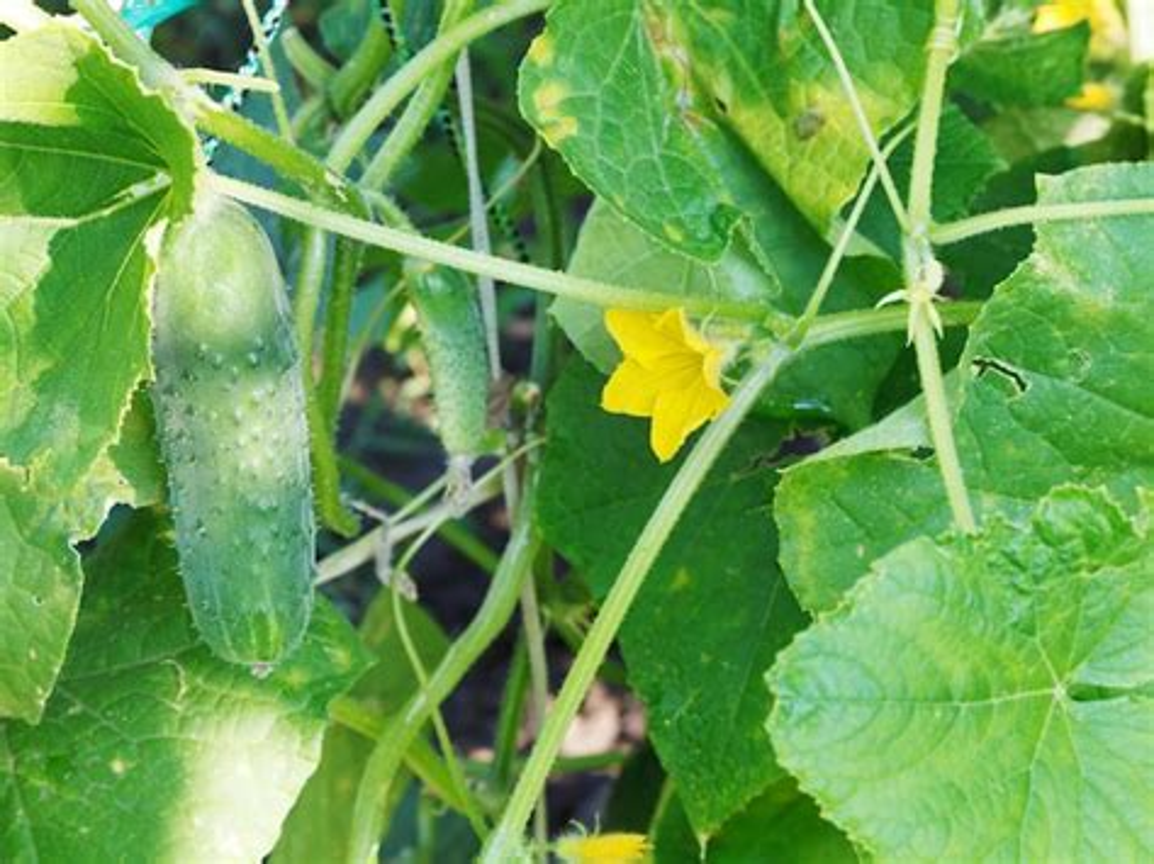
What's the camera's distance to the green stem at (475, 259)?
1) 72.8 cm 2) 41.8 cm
1
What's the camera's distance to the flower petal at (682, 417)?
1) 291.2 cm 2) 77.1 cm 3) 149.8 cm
2
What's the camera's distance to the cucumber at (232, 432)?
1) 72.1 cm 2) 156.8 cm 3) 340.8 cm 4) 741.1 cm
1
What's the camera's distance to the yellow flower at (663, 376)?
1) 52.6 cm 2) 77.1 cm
2
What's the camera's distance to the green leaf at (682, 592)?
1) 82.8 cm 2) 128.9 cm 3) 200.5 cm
1
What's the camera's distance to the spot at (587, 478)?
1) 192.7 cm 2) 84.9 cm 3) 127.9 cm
2
